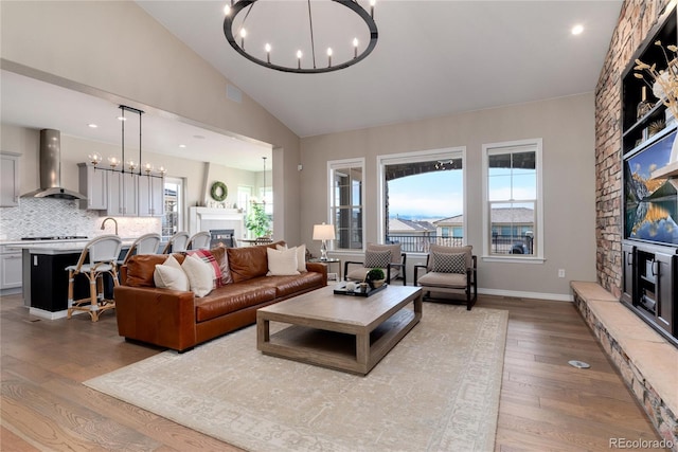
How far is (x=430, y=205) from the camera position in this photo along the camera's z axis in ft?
20.5

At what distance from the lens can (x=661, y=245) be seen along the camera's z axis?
273cm

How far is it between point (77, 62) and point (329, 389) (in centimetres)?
410

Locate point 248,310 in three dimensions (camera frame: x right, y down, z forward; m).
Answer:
(-1.00, 0.94, 3.82)

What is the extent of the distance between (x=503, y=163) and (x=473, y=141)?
61 cm

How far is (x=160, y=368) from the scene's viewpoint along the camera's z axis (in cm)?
281

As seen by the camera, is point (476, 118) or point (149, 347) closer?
point (149, 347)

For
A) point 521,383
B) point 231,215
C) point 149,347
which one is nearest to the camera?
point 521,383

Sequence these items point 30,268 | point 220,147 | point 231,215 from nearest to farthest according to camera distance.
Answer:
point 30,268, point 220,147, point 231,215

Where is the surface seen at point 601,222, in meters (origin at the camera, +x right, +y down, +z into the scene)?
(3.53, -0.04, 4.65)

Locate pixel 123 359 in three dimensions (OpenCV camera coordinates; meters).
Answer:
(-1.90, 1.18, 3.04)

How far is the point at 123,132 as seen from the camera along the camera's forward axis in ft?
22.2

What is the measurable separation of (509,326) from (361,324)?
2.18 m

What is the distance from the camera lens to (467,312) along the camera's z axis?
4449mm

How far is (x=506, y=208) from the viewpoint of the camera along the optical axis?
5555 mm

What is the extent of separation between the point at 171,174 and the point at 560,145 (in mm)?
8473

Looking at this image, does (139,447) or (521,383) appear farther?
(521,383)

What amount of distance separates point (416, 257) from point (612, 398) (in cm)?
402

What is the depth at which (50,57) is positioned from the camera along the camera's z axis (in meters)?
3.41

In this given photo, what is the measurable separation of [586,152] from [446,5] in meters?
2.97

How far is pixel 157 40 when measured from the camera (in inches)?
175

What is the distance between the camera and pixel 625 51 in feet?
11.4

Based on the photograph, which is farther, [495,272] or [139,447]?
[495,272]
